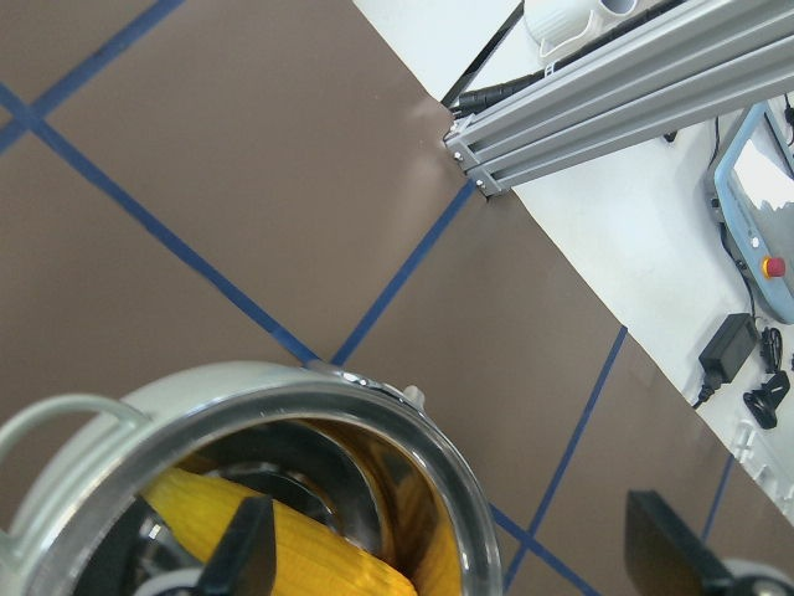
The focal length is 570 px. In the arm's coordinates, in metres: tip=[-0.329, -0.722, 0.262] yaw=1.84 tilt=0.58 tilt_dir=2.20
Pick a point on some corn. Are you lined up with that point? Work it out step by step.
Corn: pixel (318, 564)
Spot straight below the gripper: (217, 417)
Offset right in the picture ≈ 0.032 m
Offset up in the picture ≈ -0.072 m
Picture right, in the arm's axes = (cos(yaw), sin(yaw)) = (cos(1.84), sin(1.84)) = (-0.266, 0.964)
Picture up, in the arm's axes = (-sin(yaw), cos(yaw)) = (-0.964, -0.266)
Move = offset right · picture right + offset up · picture up = 0.032 · (-0.266, 0.964) + (-0.072) · (-0.964, -0.266) = (0.061, 0.050) m
Goal = tip + move = (-0.329, -0.722) + (0.061, 0.050) = (-0.268, -0.672) m
Length of the move = √(0.061² + 0.050²) = 0.079 m
Lined up (within 0.02 m)? 0.079 ≥ 0.02, so no
